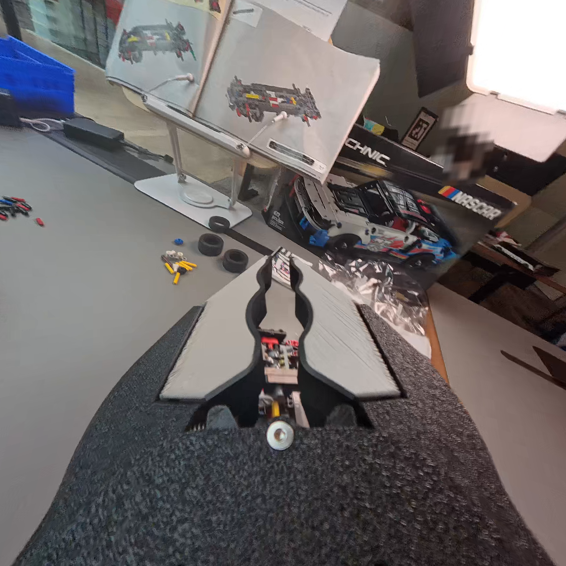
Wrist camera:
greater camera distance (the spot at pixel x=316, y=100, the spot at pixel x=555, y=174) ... the spot at pixel x=555, y=174
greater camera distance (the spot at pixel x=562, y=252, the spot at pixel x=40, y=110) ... the spot at pixel x=562, y=252
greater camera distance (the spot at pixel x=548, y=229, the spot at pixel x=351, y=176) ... the spot at pixel x=548, y=229
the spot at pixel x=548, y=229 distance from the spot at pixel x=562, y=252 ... 34.3 centimetres
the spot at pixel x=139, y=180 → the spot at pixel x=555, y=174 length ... 193.9 centimetres
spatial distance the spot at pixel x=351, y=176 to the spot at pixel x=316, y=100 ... 13.7 centimetres
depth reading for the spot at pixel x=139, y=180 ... 53.0 centimetres
